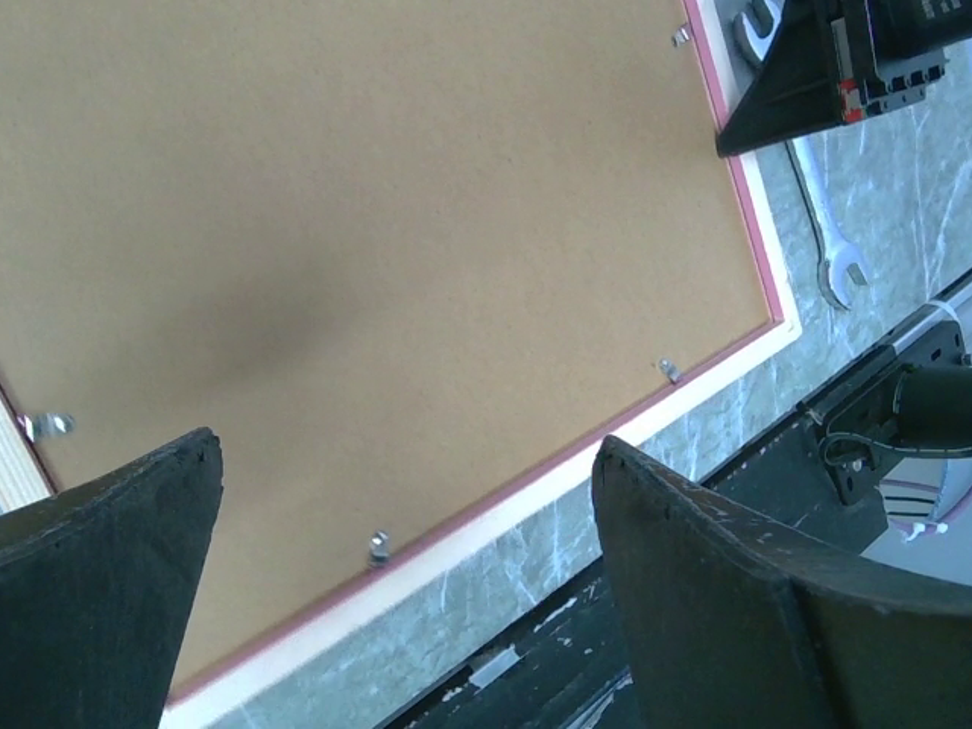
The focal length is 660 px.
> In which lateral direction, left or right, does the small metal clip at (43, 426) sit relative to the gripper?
I'm going with left.
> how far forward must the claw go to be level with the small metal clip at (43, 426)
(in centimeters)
I'd say 5.9 cm.
